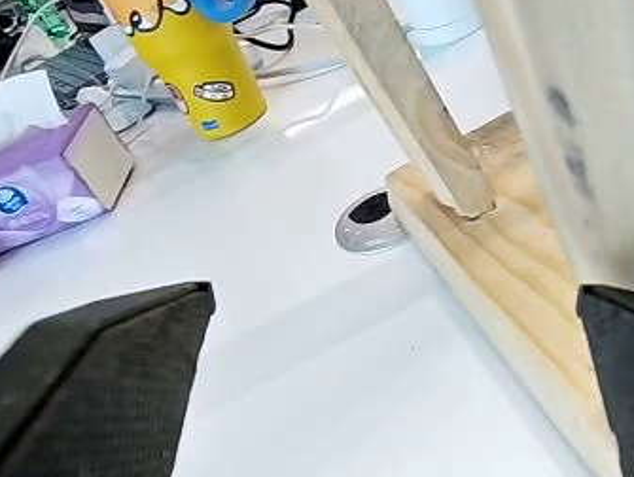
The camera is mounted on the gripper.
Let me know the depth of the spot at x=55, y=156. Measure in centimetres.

46.6

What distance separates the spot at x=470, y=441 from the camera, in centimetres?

19.1

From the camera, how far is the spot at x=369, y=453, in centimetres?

20.6

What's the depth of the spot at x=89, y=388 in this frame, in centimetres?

6.8

